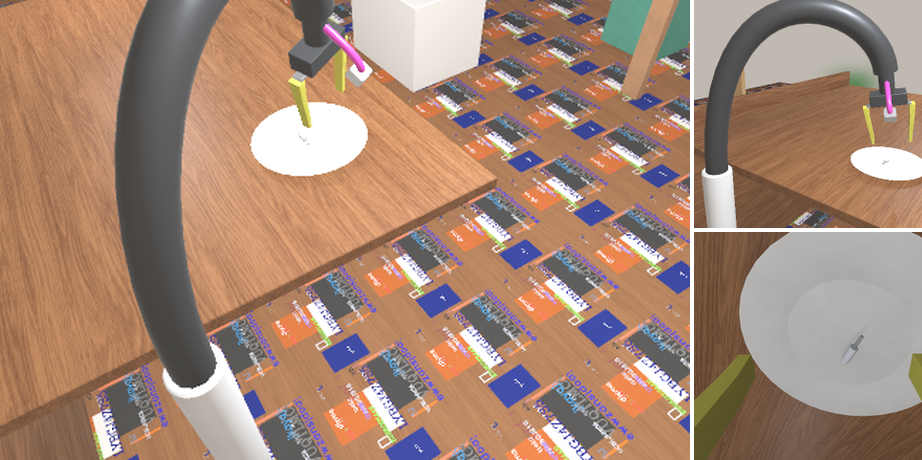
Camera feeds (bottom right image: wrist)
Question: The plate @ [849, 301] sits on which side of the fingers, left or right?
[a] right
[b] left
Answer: a

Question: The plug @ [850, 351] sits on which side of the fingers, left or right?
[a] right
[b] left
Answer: a

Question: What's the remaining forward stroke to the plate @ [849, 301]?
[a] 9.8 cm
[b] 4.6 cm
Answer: a

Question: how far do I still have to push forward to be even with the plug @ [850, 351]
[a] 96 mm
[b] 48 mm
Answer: a

